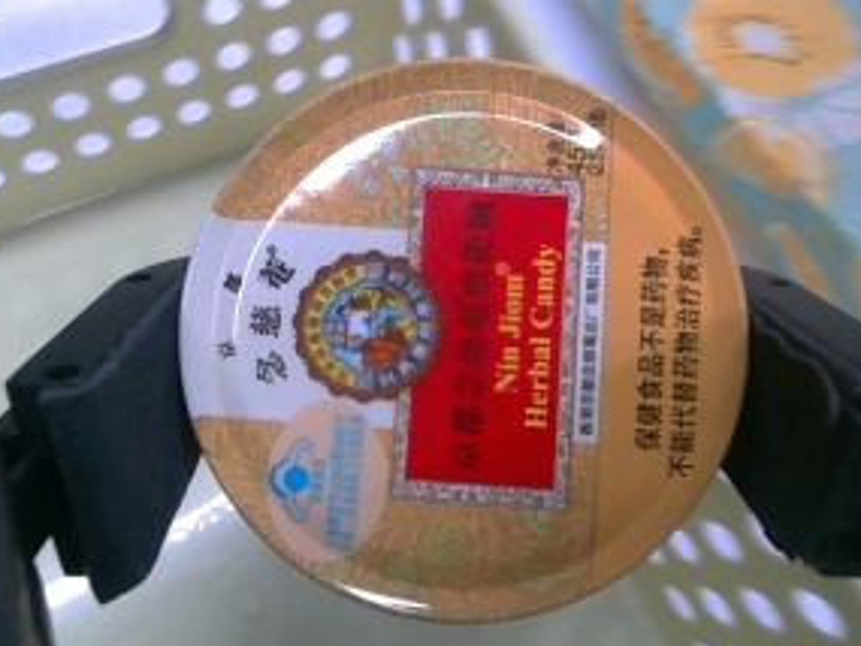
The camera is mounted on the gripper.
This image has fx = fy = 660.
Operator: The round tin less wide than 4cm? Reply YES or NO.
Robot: NO
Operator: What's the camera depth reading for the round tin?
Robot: The camera's distance to the round tin comes out to 7.6cm.
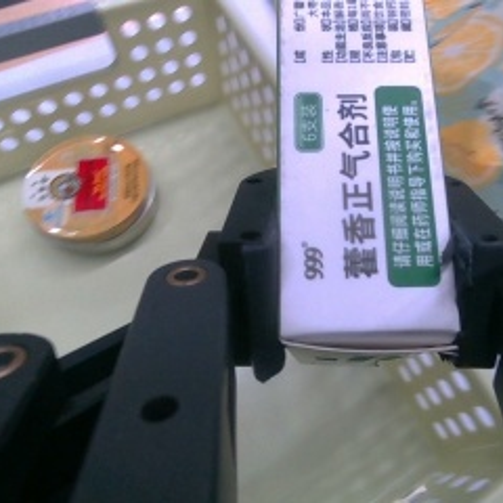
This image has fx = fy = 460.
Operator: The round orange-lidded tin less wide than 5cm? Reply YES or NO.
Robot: NO
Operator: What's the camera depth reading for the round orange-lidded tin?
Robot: The camera's distance to the round orange-lidded tin comes out to 25.5cm.
